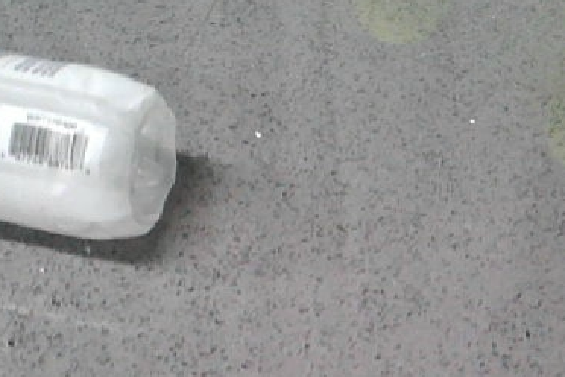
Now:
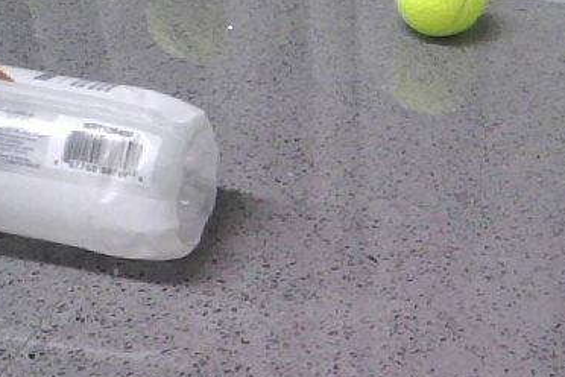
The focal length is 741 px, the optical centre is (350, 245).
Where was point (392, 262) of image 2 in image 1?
[361, 231]
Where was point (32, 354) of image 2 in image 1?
[11, 342]
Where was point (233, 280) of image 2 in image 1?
[204, 256]
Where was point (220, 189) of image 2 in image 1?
[187, 156]
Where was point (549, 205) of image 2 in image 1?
[514, 164]
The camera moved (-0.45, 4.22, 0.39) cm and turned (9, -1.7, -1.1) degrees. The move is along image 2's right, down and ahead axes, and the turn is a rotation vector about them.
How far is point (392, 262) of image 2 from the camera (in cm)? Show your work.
Same point in image 1: (361, 231)
Lens distortion: small
Without the rotation = (361, 231) rotated by (-9, 1.7, 1.1) degrees = (382, 349)
Parallax in y = 349 - 262 = 87 px
Pixels from centre = 349 - 245 = 104 px
Depth = (focal length * move down - pixels from centre * move ahead) / parallax = (741 * 4.22 - 104 * 0.39) / 87 = (3127.02 - 40.56) / 87 = 3086.46 / 87 = 35.5 cm
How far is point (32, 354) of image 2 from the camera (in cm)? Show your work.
Same point in image 1: (11, 342)
Lens distortion: small
Without the rotation = (11, 342) rotated by (-9, 1.7, 1.1) degrees = (24, 455)
Parallax in y = 455 - 354 = 101 px
Pixels from centre = 455 - 245 = 210 px
Depth = (focal length * move down - pixels from centre * move ahead) / parallax = (741 * 4.22 - 210 * 0.39) / 101 = (3127.02 - 81.9) / 101 = 3045.12 / 101 = 30.1 cm
